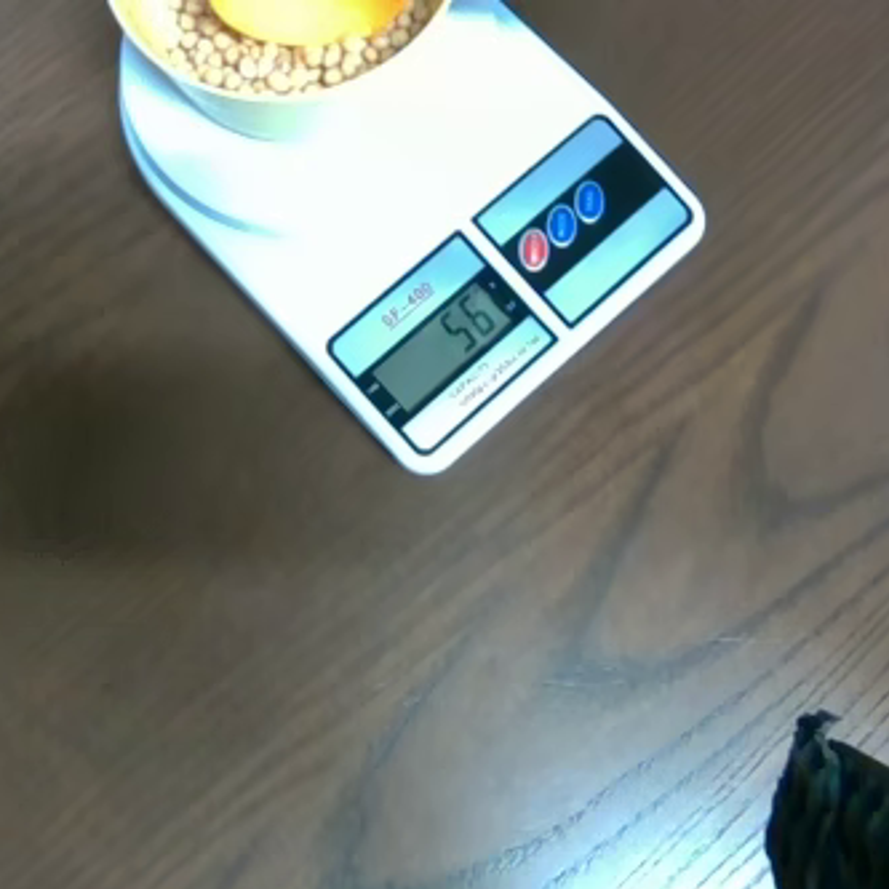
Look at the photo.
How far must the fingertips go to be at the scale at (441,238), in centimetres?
26.0 cm
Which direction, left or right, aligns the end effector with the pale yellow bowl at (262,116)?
left
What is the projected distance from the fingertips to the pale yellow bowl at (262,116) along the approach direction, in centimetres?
22.9 cm
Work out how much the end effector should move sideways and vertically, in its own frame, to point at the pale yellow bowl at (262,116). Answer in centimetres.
3.3 cm to the left, then 5.5 cm up
